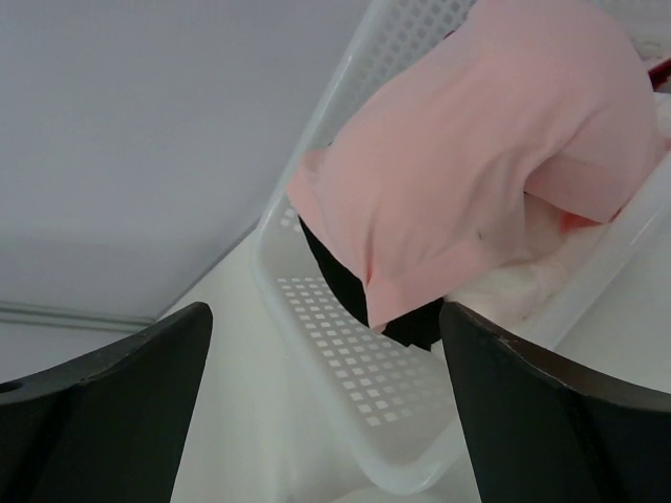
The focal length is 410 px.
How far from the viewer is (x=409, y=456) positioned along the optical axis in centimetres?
23.8

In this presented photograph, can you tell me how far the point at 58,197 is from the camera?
1.728ft

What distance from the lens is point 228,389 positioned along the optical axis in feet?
1.865

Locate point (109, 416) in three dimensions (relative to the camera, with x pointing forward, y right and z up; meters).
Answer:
(0.081, -0.045, -0.032)

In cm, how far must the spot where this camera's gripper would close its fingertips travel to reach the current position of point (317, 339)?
16.3

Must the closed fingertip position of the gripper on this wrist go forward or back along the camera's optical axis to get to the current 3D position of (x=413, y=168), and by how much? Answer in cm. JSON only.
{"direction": "forward", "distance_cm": 2.3}

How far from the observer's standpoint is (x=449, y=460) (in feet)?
0.652

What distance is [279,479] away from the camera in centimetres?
44.5

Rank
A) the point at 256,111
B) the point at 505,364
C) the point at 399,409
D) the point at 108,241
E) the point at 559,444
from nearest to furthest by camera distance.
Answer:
the point at 559,444, the point at 505,364, the point at 399,409, the point at 256,111, the point at 108,241

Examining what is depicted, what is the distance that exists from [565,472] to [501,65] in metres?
0.145

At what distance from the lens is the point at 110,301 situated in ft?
2.585

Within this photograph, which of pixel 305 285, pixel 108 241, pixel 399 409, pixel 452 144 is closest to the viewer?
pixel 452 144

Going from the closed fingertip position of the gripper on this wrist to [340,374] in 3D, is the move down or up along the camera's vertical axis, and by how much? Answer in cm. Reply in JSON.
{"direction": "down", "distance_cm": 6.3}

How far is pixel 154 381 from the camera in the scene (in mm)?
101

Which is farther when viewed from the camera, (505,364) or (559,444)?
(505,364)

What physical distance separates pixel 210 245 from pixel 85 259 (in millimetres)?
198

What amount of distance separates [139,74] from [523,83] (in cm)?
38.0

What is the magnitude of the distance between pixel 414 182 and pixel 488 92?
0.145 ft

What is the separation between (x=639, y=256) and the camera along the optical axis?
0.798 feet

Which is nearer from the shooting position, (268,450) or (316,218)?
(316,218)

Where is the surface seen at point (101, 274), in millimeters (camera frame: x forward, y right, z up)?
(699, -402, -33)

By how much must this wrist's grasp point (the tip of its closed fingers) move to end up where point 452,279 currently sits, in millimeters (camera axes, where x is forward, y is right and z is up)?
(20, 52, 10)

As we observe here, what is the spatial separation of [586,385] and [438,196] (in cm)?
9.8

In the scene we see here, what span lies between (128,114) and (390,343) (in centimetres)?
36.5

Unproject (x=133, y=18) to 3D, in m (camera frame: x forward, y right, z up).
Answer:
(0.355, -0.177, 0.207)

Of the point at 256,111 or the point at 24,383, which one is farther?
the point at 256,111

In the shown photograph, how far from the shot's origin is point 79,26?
35.4 cm
